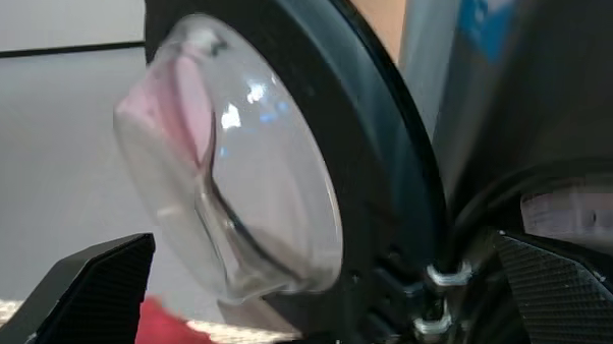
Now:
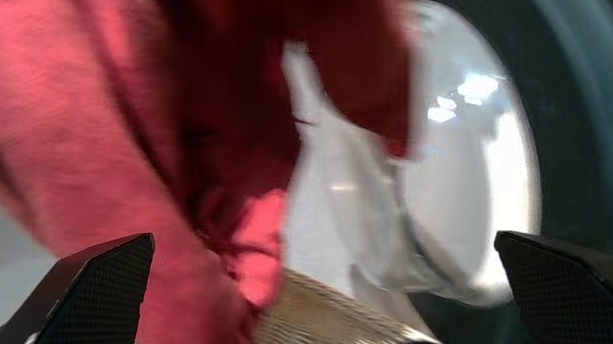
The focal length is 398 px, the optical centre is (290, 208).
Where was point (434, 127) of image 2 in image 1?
[233, 130]
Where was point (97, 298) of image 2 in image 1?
on the gripper
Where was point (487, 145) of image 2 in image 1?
[280, 134]
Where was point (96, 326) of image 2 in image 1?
on the gripper
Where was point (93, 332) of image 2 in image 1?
on the gripper
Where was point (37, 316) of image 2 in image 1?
on the gripper
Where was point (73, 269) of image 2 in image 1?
on the gripper
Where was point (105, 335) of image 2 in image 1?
on the gripper
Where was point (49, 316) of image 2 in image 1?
on the gripper
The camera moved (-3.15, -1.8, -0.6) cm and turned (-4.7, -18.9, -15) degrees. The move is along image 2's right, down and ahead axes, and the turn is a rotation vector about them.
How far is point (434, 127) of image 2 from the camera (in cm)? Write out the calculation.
Match in image 1: (233, 130)
Lens distortion: small
Without the rotation = (233, 130) rotated by (4.7, 18.9, 15) degrees = (392, 99)
Shift in x = 392 - 434 = -42 px
Pixels from centre = 392 - 290 = 102 px
Depth = (focal length · move right - pixels from centre · move ahead) / shift = (398 · (-3.15) - 102 · (-0.6)) / (-42) = (-1253.7 - (-61.2)) / (-42) = -1192.5 / (-42) = 28.4 cm
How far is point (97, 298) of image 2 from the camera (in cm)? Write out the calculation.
Match in image 1: it moves with the camera, so can't triangulate
Estimated depth ≈ 8.1 cm
